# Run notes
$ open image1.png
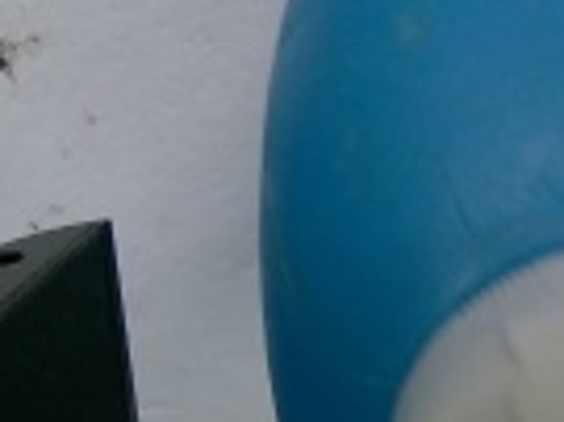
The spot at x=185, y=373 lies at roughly 25.4 centimetres from the camera.
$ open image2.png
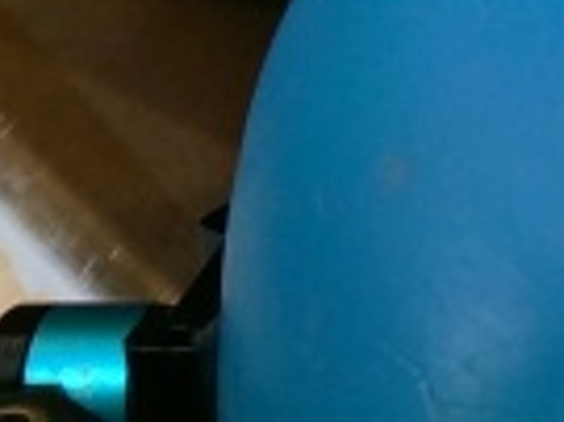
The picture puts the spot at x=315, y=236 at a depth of 7.5 centimetres.
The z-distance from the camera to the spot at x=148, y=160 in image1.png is 24.2 centimetres.
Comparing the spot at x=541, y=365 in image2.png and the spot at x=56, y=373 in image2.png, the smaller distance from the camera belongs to the spot at x=541, y=365 in image2.png.
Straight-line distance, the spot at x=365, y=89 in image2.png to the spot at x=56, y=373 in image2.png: 4.0 centimetres.
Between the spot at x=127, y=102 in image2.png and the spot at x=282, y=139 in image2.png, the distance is 7.4 centimetres.
